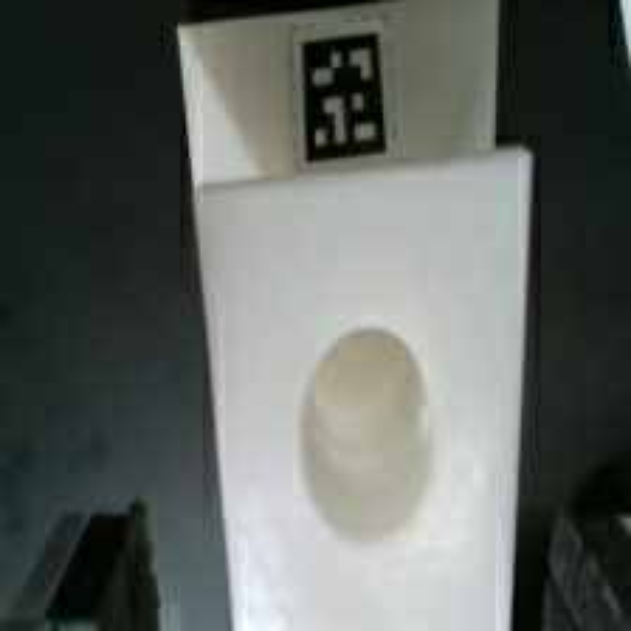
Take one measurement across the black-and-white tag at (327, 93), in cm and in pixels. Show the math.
Real size ≈ 2.8 cm
Edge pixels: (293, 97), (391, 88)
Size in pixels = √((391 − 293)² + (97 − 88)²) = 98 px
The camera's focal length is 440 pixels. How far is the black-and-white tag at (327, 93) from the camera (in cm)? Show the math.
Depth = focal length × real size / size in pixels = 440 × 2.8 / 98 = 12.6 cm
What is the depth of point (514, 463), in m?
0.085
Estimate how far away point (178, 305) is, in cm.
14.4
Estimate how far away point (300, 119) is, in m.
0.126
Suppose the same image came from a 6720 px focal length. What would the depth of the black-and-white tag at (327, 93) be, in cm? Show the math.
Depth = focal length × real size / size in pixels = 6720 × 2.8 / 98 = 192.0 cm
